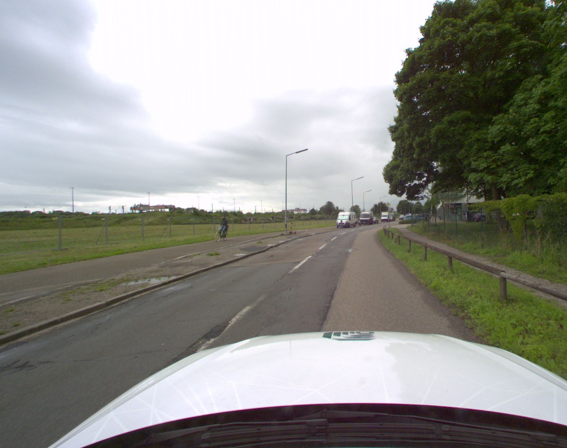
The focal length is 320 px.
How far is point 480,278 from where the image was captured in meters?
5.82

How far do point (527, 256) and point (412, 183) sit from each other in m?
17.8

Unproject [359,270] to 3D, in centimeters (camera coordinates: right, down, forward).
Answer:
(213, 124, 846)

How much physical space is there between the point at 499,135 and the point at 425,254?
631cm

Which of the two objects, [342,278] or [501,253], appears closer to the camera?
[342,278]

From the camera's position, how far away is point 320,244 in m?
17.9

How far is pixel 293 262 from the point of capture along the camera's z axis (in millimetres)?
11265

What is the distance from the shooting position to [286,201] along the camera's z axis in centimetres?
3300

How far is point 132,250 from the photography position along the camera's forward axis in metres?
17.8

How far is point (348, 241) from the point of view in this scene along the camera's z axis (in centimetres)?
1952

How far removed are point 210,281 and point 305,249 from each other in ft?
24.7

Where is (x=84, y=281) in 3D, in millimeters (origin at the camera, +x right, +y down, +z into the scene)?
(-5297, 1521, 9976)

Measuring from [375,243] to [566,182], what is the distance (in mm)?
9916

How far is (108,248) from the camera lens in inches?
772

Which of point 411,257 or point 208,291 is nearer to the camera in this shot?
point 208,291

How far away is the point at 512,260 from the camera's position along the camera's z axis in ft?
25.3

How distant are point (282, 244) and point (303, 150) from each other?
46.9 feet

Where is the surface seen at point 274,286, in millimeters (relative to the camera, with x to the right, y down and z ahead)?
(-147, 1364, 7248)

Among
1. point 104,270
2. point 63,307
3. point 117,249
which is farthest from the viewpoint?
point 117,249

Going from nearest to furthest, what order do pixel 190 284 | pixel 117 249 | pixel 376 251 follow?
pixel 190 284, pixel 376 251, pixel 117 249

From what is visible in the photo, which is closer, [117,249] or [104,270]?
[104,270]

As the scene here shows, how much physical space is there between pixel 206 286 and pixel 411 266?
17.3 feet

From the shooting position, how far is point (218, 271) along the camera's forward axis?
35.7 ft
